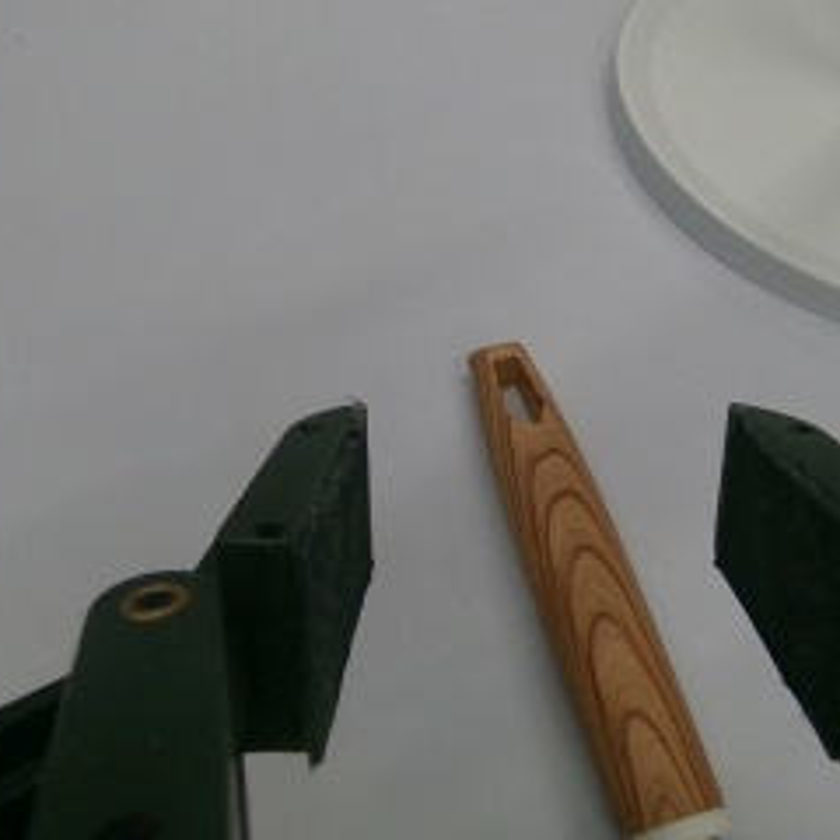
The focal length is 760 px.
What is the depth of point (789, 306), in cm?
22.9
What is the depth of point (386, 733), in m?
0.159
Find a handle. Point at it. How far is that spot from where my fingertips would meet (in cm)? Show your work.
Where the fingertips would meet: pixel (530, 470), depth: about 11.4 cm
Handle: pixel (589, 593), depth: about 15.7 cm
Ahead = object depth - fingertip depth = 15.7 - 11.4 = 4.3 cm
Right of the fingertips: about 1.6 cm
Down from the fingertips: about 2.8 cm
Total distance = sqrt(ahead^2 + right^2 + down^2) = sqrt(4.3^2 + 1.6^2 + 2.8^2) = 5.4 cm
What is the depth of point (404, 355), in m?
0.211
